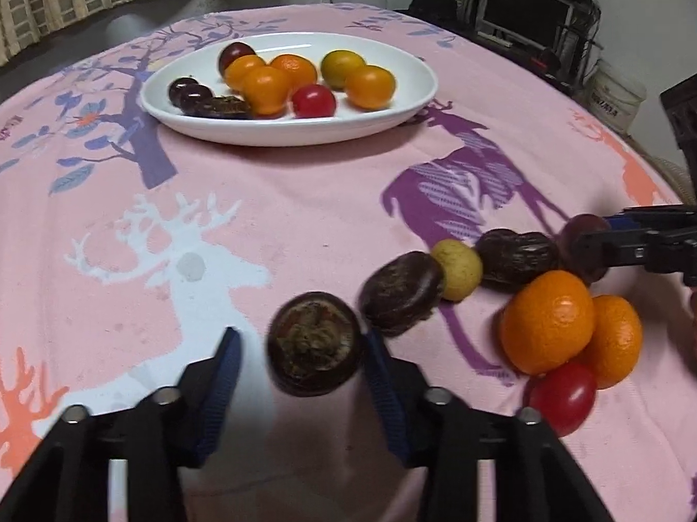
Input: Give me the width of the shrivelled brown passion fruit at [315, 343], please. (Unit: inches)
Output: 1.4 in
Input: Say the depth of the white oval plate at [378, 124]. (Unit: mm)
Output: 179 mm
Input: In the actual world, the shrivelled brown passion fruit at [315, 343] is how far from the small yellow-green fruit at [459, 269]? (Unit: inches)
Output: 2.7 in
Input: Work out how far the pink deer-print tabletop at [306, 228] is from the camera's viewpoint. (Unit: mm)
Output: 160 mm
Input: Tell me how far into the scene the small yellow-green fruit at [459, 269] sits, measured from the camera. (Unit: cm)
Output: 12.3 cm
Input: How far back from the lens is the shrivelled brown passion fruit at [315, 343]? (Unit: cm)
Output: 10.7 cm
